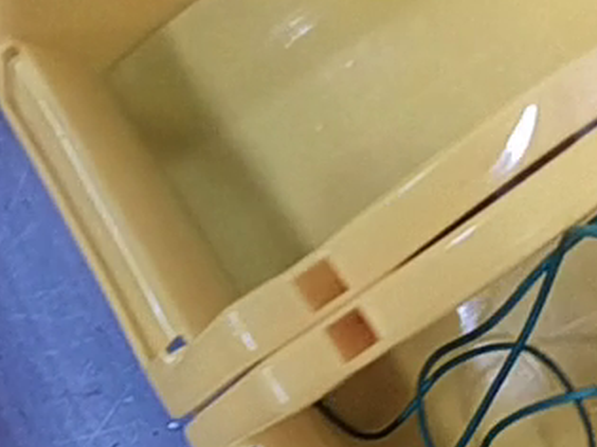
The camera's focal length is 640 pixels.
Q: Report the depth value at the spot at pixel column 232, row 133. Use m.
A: 0.189 m
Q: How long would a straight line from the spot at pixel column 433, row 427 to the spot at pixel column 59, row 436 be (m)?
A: 0.120 m
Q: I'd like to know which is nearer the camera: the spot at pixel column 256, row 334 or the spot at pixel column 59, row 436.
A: the spot at pixel column 256, row 334
